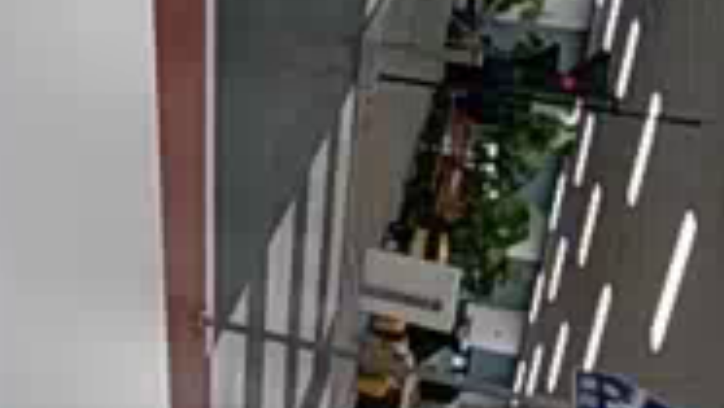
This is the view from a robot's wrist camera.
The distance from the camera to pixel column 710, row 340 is 6.2 m.
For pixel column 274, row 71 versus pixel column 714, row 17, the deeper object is pixel column 714, row 17.
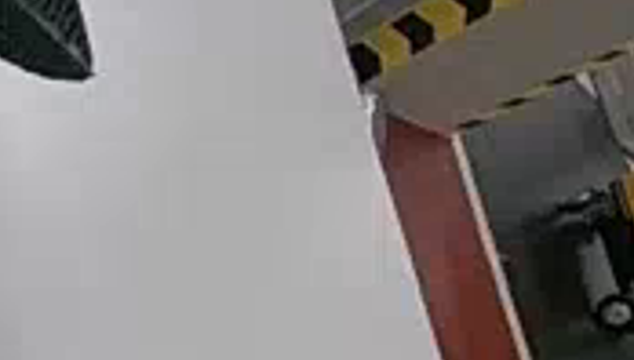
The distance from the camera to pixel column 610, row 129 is 6.3 m.
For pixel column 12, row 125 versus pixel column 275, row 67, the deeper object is pixel column 275, row 67.
